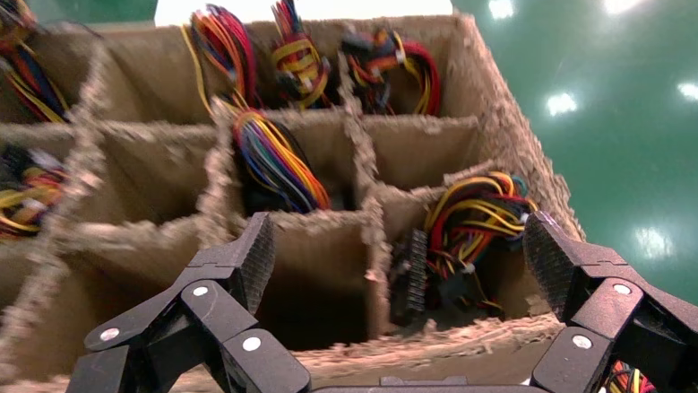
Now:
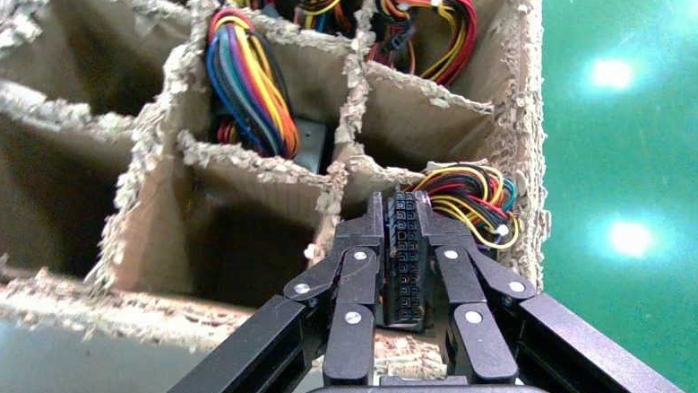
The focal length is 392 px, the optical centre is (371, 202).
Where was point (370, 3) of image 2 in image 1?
[347, 78]
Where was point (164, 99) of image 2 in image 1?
[216, 191]
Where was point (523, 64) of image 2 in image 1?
[485, 78]
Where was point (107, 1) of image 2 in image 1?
[145, 143]
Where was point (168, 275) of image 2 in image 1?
hidden
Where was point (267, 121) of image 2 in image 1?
[299, 185]
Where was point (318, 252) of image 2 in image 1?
[379, 274]
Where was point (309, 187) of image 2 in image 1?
[352, 225]
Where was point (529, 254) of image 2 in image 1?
[561, 212]
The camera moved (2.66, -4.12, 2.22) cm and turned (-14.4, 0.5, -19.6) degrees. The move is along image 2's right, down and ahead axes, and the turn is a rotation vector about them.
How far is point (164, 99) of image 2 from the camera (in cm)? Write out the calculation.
Match in image 1: (216, 191)
Lens distortion: small
Corrected for the turn = (216, 191) rotated by (14.4, -0.5, 19.6) degrees = (234, 35)
Shift in x = 234 - 164 = 70 px
Pixels from centre = 234 - 371 = -137 px
Depth = (focal length * move right - pixels from centre * move ahead) / shift = (392 * 2.66 - (-137) * 2.22) / 70 = (1042.72 - (-304.14)) / 70 = 1346.86 / 70 = 19.2 cm
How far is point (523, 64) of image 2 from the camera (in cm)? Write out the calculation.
Match in image 1: (485, 78)
Lens distortion: small
Corrected for the turn = (485, 78) rotated by (14.4, -0.5, 19.6) degrees = (550, 13)
Shift in y = 13 - 64 = -51 px
Pixels from centre = 13 - 202 = -189 px
Depth = (focal length * move down - pixels from centre * move ahead) / shift = (392 * (-4.12) - (-189) * 2.22) / (-51) = (-1615.04 - (-419.58)) / (-51) = -1195.46 / (-51) = 23.4 cm
